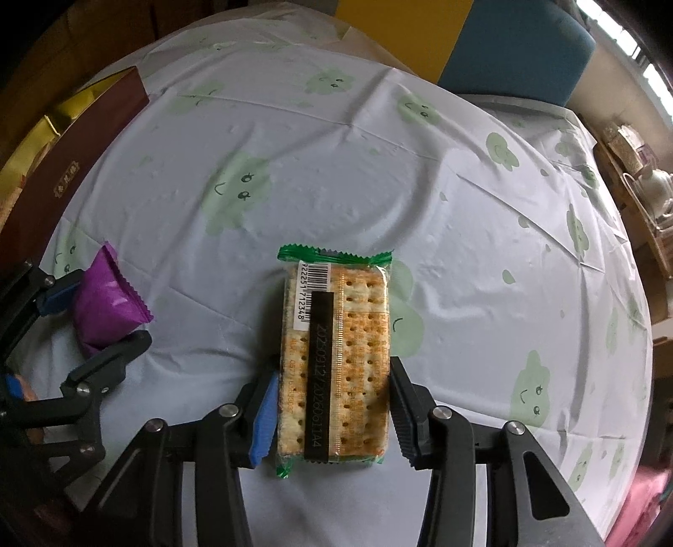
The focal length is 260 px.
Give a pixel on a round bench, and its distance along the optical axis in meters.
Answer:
(336,177), 0.158 meters

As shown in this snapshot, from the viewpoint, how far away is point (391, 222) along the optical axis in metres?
0.152

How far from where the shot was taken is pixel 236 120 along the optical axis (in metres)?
0.167

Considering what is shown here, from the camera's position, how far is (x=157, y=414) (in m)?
0.101

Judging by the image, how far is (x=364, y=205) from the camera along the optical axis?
0.505 feet

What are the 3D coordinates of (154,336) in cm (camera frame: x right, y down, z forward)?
(-9.6, 2.2, 11.3)

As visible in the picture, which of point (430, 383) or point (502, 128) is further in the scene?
point (502, 128)

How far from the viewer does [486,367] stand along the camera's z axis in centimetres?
13.2

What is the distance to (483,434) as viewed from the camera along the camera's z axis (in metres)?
0.069

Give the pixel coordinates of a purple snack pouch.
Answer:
(107,304)

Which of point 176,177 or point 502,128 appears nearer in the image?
point 176,177

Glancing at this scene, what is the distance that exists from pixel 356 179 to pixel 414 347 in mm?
111

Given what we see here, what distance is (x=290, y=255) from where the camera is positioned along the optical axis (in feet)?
0.408

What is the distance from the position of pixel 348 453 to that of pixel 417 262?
10.9 centimetres

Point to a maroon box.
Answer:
(80, 164)

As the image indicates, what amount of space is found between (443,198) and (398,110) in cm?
11.0

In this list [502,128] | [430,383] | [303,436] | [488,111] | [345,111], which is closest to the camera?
[303,436]

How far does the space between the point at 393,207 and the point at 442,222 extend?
1.39 inches

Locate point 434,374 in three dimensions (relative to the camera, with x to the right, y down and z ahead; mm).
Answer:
(54, 43, 127)

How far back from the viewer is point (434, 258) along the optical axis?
149 mm
